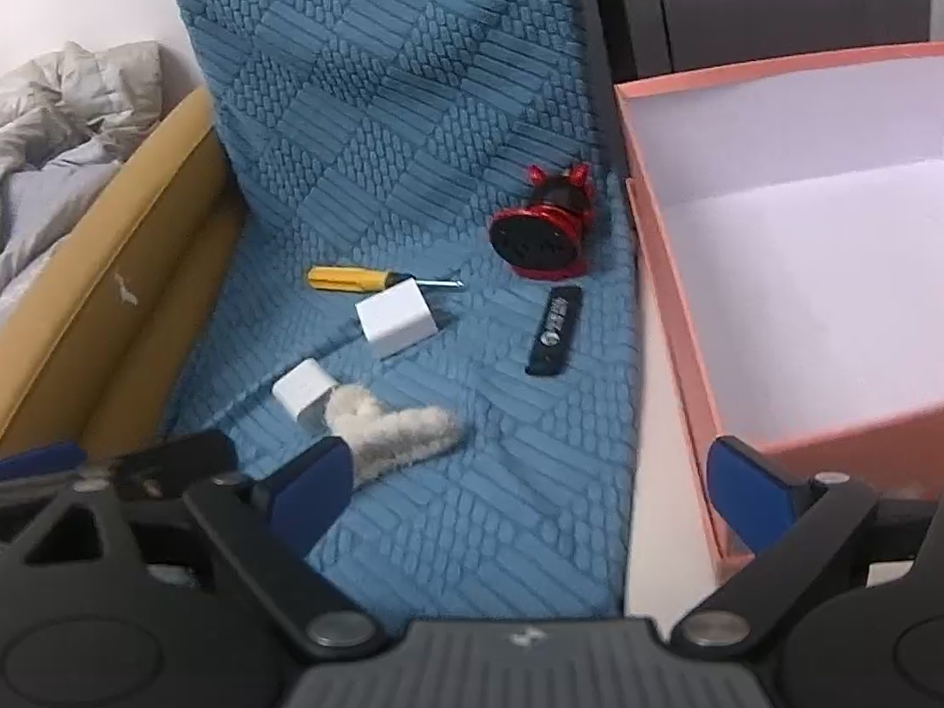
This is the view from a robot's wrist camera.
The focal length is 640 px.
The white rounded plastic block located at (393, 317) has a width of 0.052 metres.
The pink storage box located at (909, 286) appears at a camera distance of 0.388 metres.
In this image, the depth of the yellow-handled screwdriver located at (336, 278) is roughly 0.530 metres.
